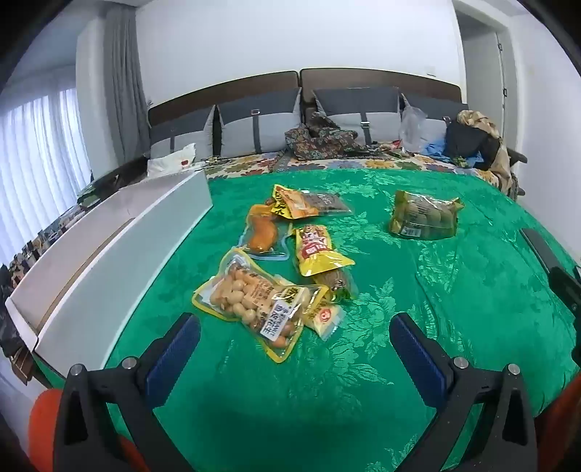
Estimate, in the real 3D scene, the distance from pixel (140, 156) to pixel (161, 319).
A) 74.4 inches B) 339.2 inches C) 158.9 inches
A
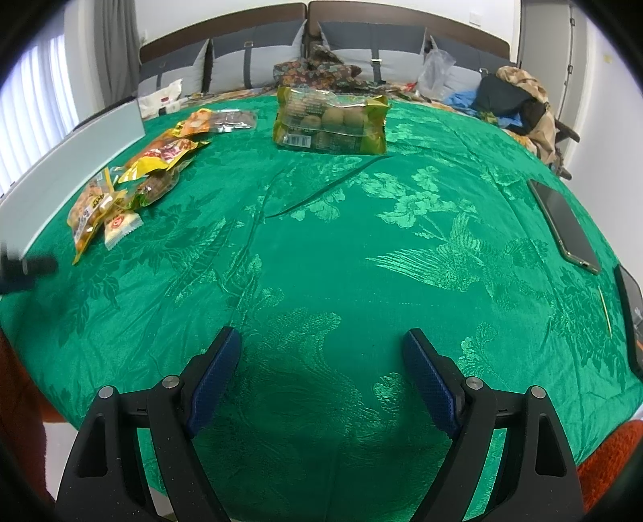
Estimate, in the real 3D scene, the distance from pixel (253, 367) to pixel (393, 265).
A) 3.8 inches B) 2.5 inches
A
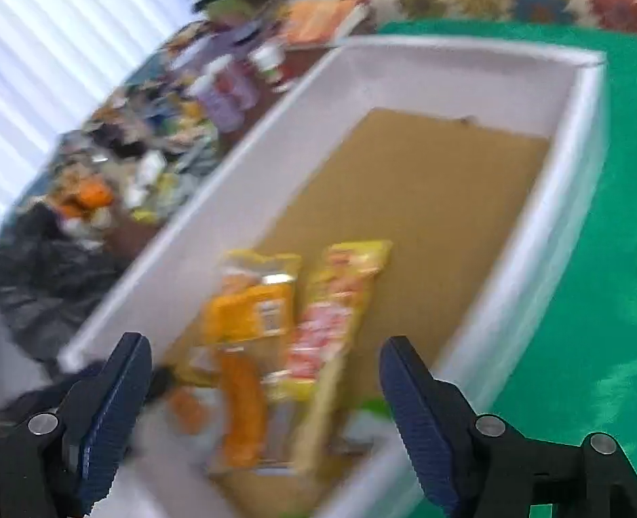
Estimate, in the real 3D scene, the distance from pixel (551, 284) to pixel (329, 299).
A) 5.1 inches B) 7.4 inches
B
